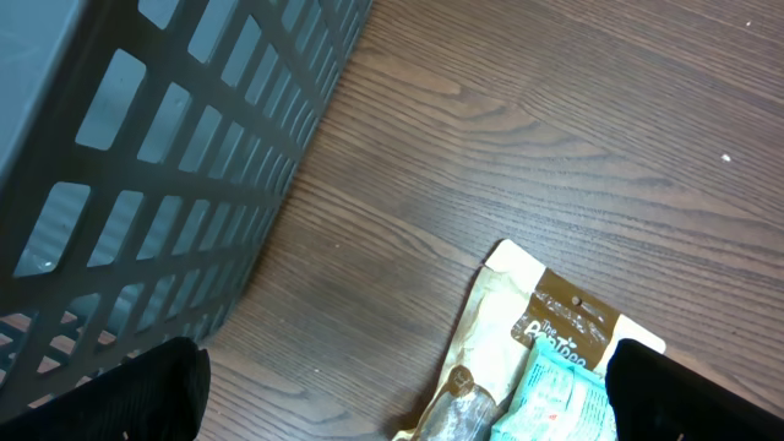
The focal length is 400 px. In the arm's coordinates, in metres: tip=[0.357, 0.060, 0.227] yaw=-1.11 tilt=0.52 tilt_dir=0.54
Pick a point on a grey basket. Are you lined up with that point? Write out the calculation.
Grey basket: pixel (218, 115)
Going straight down, the gripper lands at: (405, 279)
Error right in the picture ≈ -0.078 m
Error up in the picture ≈ 0.082 m
Picture right, in the arm's axes = (cos(yaw), sin(yaw)) = (cos(-1.11), sin(-1.11)) = (0.445, -0.896)
Picture up, in the arm's axes = (-sin(yaw), cos(yaw)) = (0.896, 0.445)
Move = error right · picture right + error up · picture up = -0.078 · (0.445, -0.896) + 0.082 · (0.896, 0.445) = (0.039, 0.106) m
New position = tip + move = (0.357, 0.060) + (0.039, 0.106) = (0.396, 0.166) m
Distance to move = √(0.039² + 0.106²) = 0.113 m
Lined up (within 0.02 m)? 0.113 ≥ 0.02, so no
